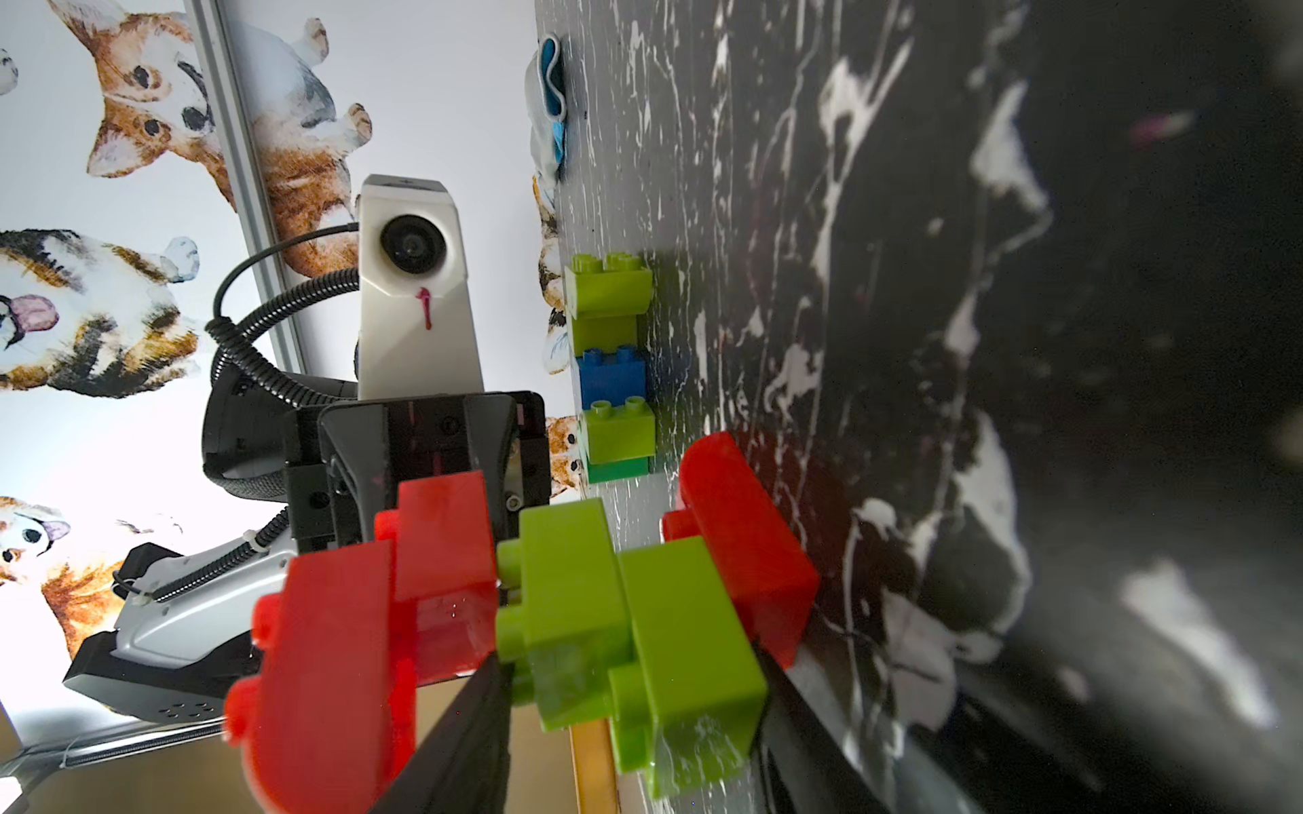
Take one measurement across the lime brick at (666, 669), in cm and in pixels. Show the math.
Physical size ≈ 2.4 cm
Edge pixels: (609, 680), (753, 653)
Apparent size = √((753 − 609)² + (680 − 653)²) = 147 px
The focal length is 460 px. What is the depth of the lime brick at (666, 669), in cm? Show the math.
Distance = focal length × physical size ÷ apparent size = 460 × 2.4 ÷ 147 = 7.5 cm
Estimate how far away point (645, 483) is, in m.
0.24
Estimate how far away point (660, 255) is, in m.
0.16
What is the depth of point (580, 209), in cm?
35.6
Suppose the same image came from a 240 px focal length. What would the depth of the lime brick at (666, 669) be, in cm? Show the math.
Distance = focal length × physical size ÷ apparent size = 240 × 2.4 ÷ 147 = 3.9 cm
